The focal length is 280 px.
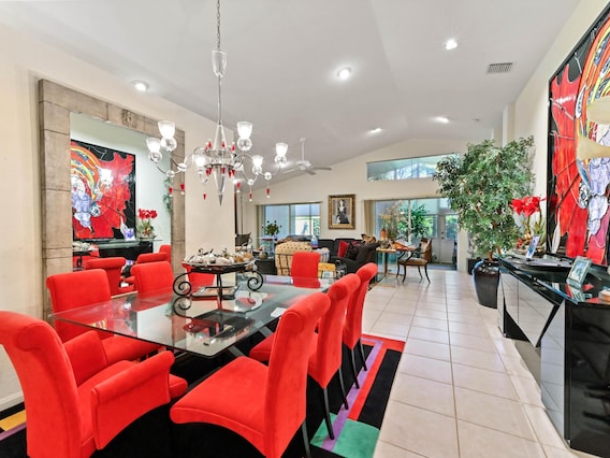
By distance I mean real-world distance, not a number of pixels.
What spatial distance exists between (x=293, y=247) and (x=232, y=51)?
319 cm

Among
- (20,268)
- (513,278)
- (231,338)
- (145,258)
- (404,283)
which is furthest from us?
(404,283)

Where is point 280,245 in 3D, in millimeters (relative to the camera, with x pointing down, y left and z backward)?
(316, 471, -5241)

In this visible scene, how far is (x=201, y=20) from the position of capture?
2.44 m

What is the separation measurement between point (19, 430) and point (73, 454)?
4.21ft

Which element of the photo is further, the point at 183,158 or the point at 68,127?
the point at 183,158

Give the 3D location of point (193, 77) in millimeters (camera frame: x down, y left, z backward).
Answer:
(-1739, 1289, -3156)

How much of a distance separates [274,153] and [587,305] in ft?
19.7

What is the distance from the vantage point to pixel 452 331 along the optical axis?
3425 mm

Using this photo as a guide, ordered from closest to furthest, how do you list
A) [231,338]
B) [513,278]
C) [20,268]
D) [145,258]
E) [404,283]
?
[231,338] → [20,268] → [513,278] → [145,258] → [404,283]

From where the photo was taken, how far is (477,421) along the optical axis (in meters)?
1.88

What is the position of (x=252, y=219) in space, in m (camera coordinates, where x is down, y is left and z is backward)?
(-0.35, 2.01, -10.49)

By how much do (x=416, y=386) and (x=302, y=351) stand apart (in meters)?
1.54

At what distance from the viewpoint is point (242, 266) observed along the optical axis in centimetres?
230

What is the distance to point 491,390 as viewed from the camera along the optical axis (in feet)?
7.32

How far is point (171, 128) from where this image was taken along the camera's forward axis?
232 centimetres

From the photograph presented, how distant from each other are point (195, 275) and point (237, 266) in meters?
1.21

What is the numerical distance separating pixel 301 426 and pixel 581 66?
337cm

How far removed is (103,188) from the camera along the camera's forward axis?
3.17 m

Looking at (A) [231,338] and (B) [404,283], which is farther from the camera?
(B) [404,283]

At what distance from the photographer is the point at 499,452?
1634 mm

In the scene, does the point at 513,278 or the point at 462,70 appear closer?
the point at 513,278

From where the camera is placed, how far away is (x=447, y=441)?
1708 millimetres
